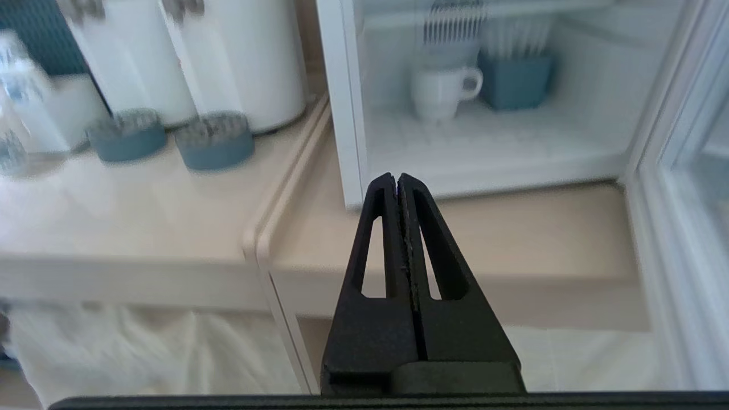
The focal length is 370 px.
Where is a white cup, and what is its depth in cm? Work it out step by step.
Pixel: (441, 91)
Endpoints: (412, 95), (478, 93)
Size in the image = √((478 - 412)² + (95 - 93)²) = 66 px
True size ≈ 9.1 cm
Depth = focal length · true size / size in the image = 370 · 9.1 / 66 = 51.0 cm
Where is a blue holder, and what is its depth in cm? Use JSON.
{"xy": [515, 80], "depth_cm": 52.0}
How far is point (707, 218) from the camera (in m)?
0.317
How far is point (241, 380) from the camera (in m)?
0.731
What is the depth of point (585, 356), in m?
0.606
